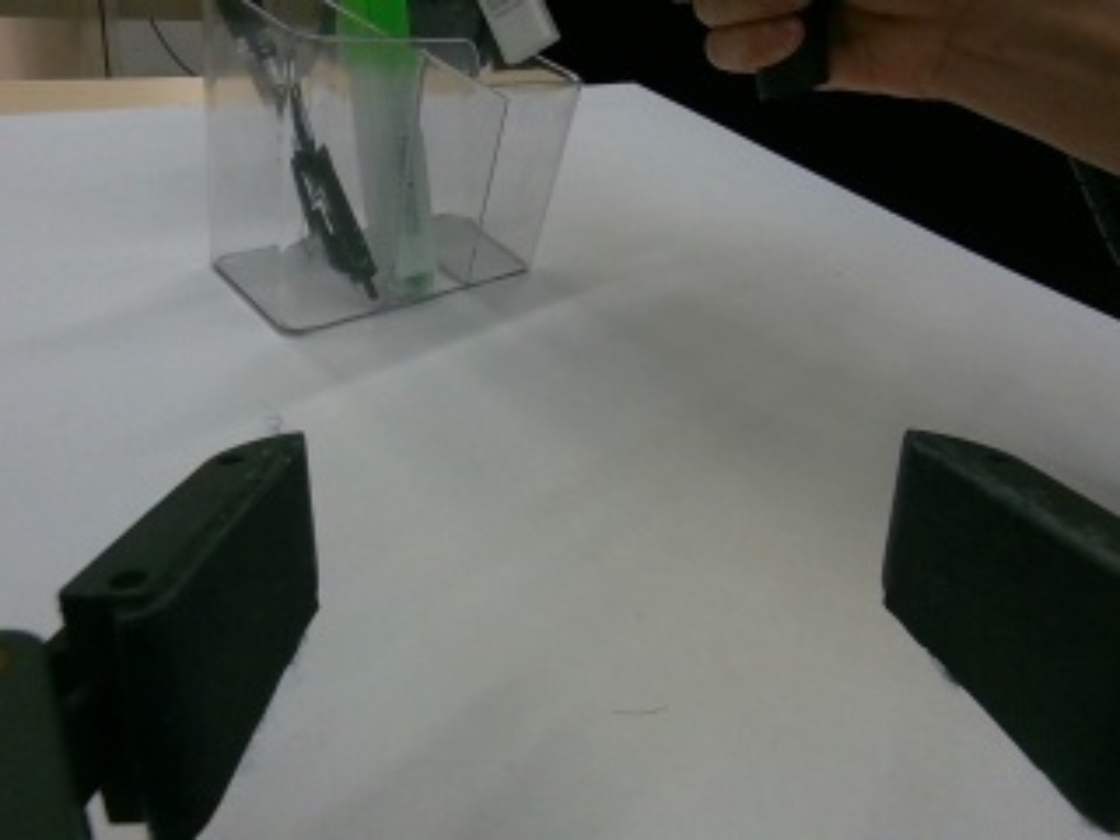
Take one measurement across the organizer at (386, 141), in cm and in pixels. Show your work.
True size ≈ 13.1 cm
Opposite edges: (208, 168), (554, 168)
Apparent size = 554 - 208 = 346 px
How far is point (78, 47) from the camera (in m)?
1.50
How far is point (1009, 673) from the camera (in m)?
0.08
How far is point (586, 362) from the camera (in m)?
0.30
